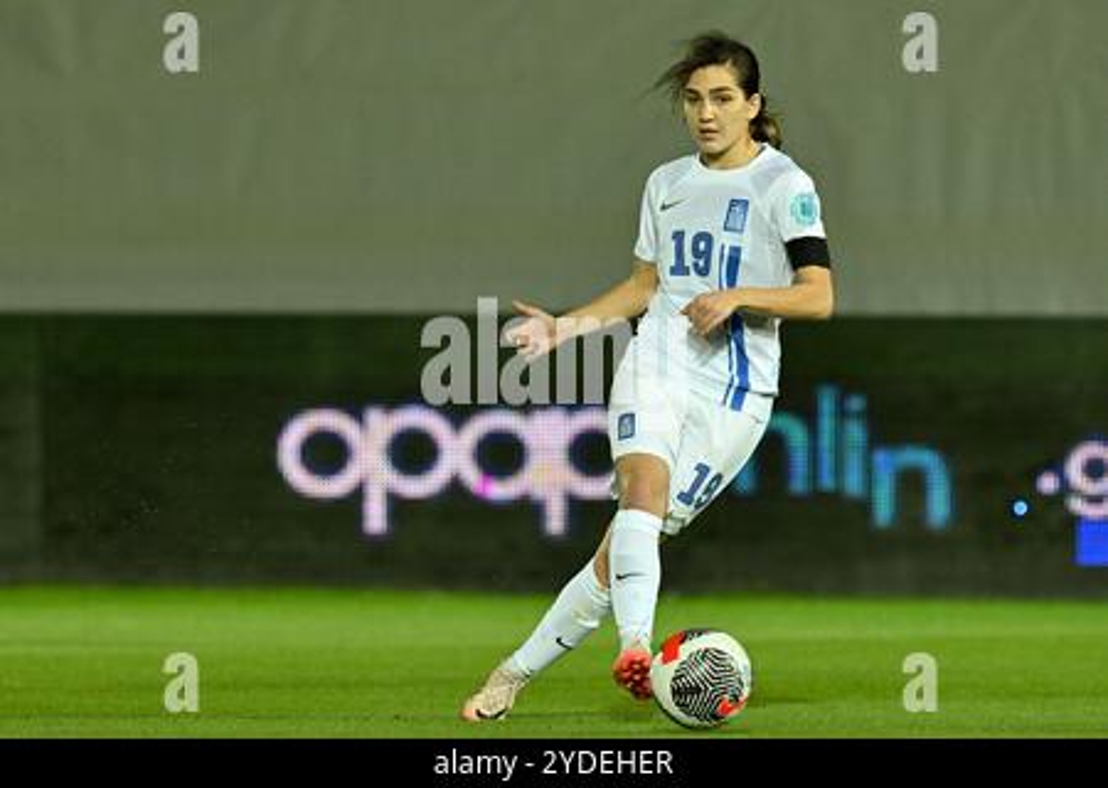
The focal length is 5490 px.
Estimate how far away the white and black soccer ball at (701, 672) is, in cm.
1418.0
